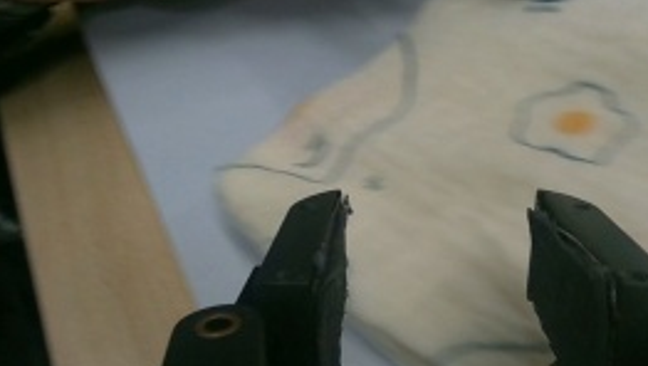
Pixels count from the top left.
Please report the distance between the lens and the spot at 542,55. The spot at 542,55 lies at roughly 163 mm from the camera.
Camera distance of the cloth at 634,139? The distance between the camera and the cloth at 634,139 comes out to 138 mm.
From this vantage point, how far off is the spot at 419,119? Looking through the camera, the spot at 419,119 is about 163 mm away.
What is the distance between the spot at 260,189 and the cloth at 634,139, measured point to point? The direct distance between the spot at 260,189 and the cloth at 634,139 works out to 108 mm.
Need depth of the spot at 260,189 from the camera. The z-distance from the camera to the spot at 260,189 is 166 mm.
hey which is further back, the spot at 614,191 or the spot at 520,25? Seen from the camera, of the spot at 614,191 and the spot at 520,25 the further one is the spot at 520,25.
